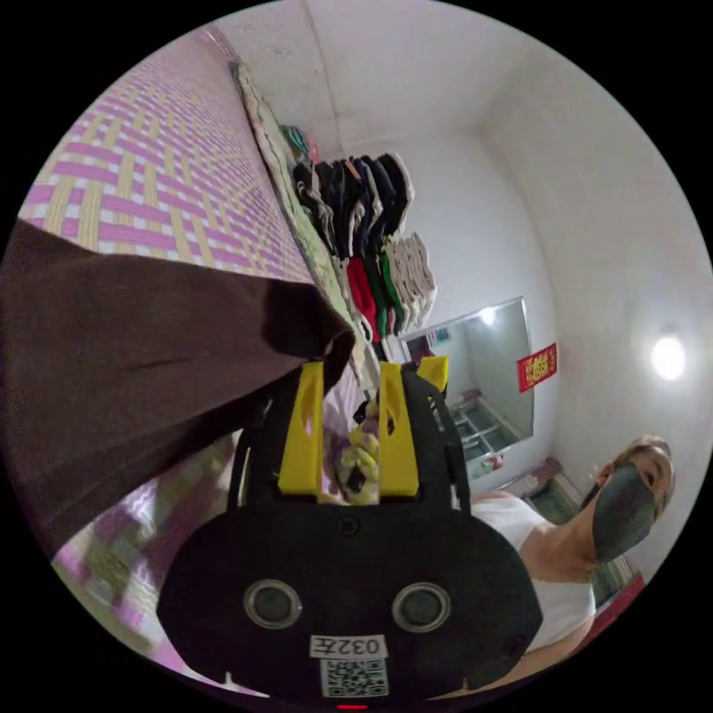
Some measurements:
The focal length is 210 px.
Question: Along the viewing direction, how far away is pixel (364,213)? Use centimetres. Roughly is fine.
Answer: About 77 cm from the camera.

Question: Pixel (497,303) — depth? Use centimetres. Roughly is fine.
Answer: Maybe 178 cm.

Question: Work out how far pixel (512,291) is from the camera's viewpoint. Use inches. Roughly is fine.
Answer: That's 68 in.

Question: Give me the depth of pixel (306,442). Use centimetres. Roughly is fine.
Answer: Roughly 7 cm from the viewpoint.

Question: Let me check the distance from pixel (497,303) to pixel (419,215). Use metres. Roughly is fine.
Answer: 1.14 m

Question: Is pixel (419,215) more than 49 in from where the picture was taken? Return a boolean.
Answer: true

